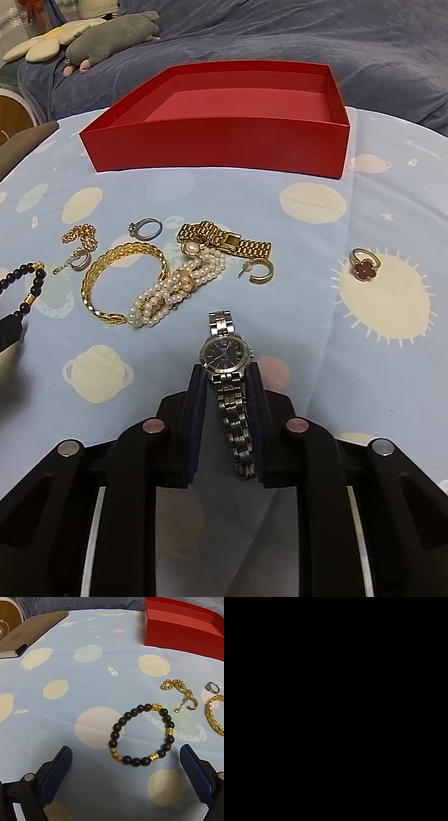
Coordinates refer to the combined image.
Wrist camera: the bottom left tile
The grey notebook @ (27, 633) lies at roughly 25.4 cm from the camera.
The camera's distance to the spot at pixel (209, 706) comes out to 13.6 cm.
The depth of the spot at pixel (24, 617) exceeds that of the spot at pixel (116, 725) by 59.5 cm.
Between the spot at pixel (61, 759) and the spot at pixel (39, 743), the one that comes first in depth is the spot at pixel (61, 759).
The distance separating the spot at pixel (209, 706) and the spot at pixel (82, 746) is roughly 14.5 cm.
Measured from the camera, the spot at pixel (82, 746) is 12.5 cm away.
